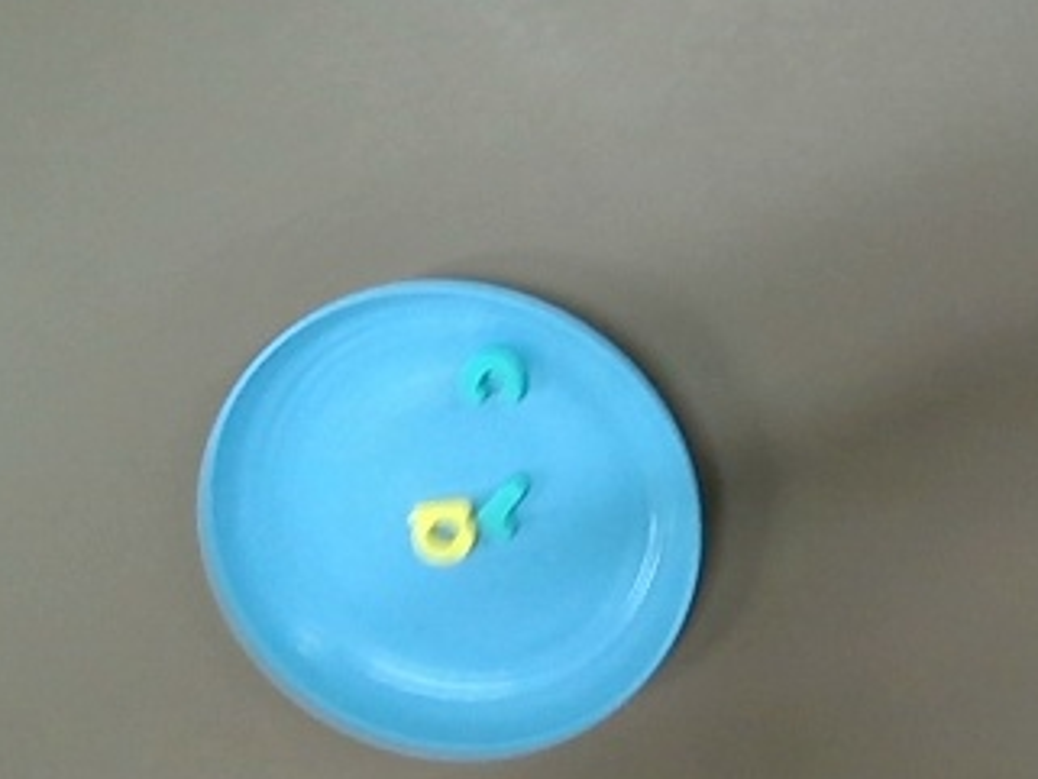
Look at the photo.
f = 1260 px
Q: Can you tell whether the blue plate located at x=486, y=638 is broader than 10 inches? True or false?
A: False.
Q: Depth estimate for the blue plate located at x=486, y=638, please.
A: 0.520 metres.
